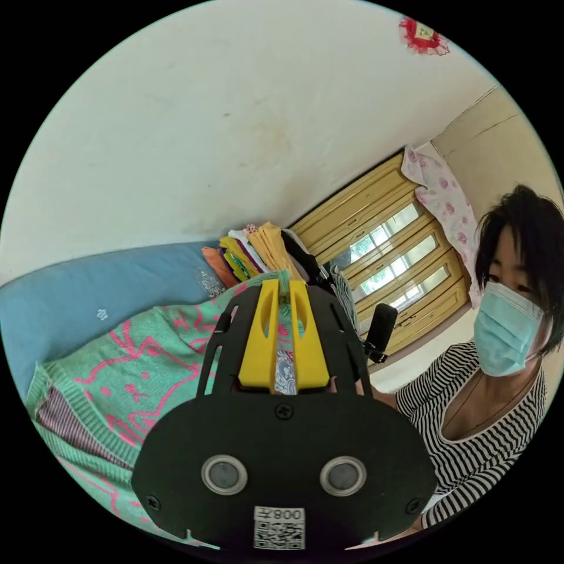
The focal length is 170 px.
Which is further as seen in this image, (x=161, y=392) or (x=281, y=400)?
(x=161, y=392)

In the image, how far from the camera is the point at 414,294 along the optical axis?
1.68 m

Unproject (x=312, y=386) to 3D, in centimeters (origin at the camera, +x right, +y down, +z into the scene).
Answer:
(1.2, 4.2, 6.2)

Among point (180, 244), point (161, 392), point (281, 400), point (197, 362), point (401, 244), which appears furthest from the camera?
point (401, 244)

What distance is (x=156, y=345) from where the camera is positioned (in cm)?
33.5

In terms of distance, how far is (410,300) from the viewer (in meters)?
1.71

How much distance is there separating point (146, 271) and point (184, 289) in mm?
155

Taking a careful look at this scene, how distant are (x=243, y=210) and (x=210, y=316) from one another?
54.5 centimetres

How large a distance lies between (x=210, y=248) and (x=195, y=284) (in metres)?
0.20

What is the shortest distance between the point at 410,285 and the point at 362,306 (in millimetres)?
657

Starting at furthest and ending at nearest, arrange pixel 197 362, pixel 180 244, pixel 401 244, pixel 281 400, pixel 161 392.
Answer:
pixel 401 244, pixel 180 244, pixel 197 362, pixel 161 392, pixel 281 400

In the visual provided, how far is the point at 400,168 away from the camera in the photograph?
1204 mm

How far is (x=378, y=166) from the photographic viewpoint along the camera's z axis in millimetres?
1341

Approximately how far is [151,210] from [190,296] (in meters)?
0.33

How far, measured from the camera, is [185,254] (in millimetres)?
638

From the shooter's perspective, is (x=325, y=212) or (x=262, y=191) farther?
(x=325, y=212)

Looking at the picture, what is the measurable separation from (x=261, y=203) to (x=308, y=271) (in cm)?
60.9

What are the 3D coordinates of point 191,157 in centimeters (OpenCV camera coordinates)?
(-23.6, -33.0, 30.0)

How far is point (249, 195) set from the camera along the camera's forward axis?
0.68 m

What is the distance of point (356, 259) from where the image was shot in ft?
5.60

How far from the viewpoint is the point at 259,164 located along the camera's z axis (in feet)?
1.68

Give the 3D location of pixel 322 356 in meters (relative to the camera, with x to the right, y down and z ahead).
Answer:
(0.018, 0.032, 0.072)

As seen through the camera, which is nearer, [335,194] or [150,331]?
[150,331]
